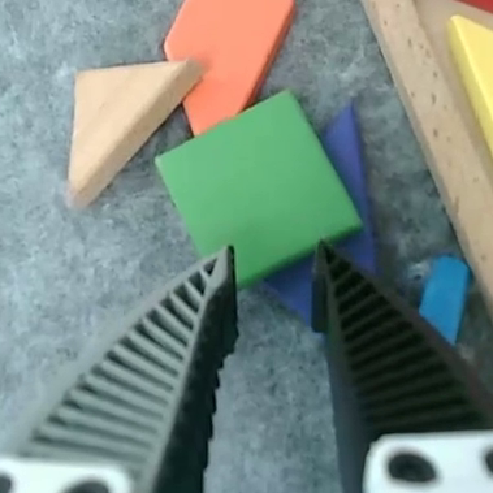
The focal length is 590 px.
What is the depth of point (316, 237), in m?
0.136
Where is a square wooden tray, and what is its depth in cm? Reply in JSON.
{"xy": [446, 184], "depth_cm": 14.7}
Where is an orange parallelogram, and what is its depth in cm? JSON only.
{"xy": [233, 16], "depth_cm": 15.9}
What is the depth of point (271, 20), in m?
0.158
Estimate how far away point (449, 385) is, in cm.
9.6
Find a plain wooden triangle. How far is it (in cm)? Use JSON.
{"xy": [121, 119], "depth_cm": 15.3}
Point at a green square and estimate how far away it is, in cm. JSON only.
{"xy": [256, 184], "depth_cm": 14.0}
